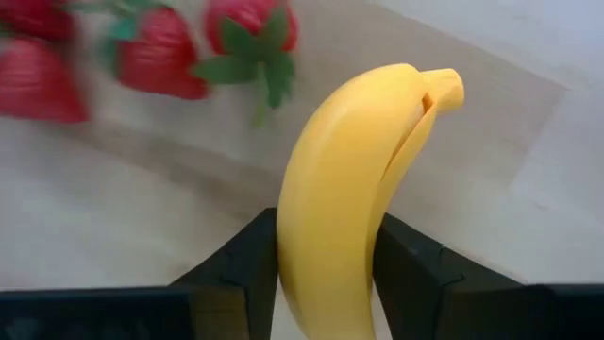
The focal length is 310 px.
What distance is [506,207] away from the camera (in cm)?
12.5

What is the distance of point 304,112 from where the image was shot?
0.409 feet

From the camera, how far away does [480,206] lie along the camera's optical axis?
0.126 meters

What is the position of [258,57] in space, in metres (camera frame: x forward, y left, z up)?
(0.098, 0.014, 0.036)

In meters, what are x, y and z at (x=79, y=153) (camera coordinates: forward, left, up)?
(0.135, 0.098, 0.007)

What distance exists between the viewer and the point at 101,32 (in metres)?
0.125

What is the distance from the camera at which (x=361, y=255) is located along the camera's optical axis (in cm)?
8.4

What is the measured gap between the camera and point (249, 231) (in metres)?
0.083

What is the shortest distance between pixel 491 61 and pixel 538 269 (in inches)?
3.50

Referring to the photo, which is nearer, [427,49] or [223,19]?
[223,19]

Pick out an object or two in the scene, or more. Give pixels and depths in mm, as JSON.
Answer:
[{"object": "small banana", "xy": [354, 217], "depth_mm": 82}]

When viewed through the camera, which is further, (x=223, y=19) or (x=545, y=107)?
(x=545, y=107)

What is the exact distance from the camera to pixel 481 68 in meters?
0.117

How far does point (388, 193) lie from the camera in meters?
0.087

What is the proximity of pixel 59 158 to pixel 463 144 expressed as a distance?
174 millimetres

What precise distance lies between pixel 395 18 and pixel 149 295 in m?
0.121

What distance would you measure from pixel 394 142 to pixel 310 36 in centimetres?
6.2

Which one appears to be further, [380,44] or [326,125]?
[380,44]
